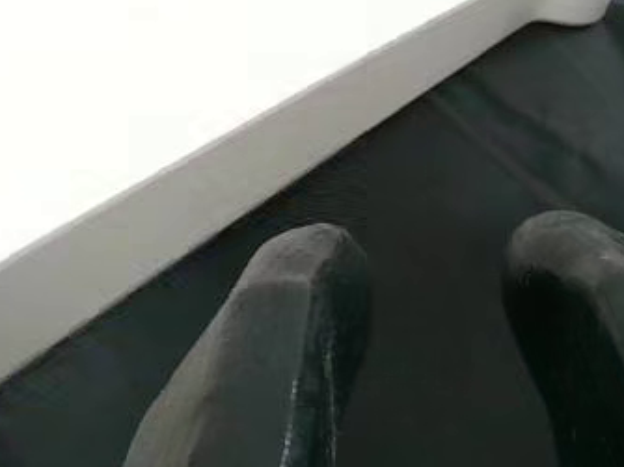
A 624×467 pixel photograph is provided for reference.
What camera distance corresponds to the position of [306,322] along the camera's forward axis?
7.0 centimetres

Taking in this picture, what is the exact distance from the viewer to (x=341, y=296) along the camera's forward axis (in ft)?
0.263

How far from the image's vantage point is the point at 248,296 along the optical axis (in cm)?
7.5

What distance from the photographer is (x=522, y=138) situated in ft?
0.807

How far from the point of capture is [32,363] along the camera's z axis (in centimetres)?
15.1

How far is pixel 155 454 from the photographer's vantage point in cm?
6.4

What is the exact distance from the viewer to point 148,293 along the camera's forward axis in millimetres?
162

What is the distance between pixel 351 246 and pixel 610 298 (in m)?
0.031

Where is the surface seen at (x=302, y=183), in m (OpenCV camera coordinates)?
(-0.002, -0.014, 0.202)

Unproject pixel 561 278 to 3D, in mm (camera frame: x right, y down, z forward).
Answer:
(27, 5, 81)

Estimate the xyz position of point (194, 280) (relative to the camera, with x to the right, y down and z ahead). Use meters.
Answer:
(-0.024, 0.010, 0.162)

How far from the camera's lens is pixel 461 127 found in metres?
0.236

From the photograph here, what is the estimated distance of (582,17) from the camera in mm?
292
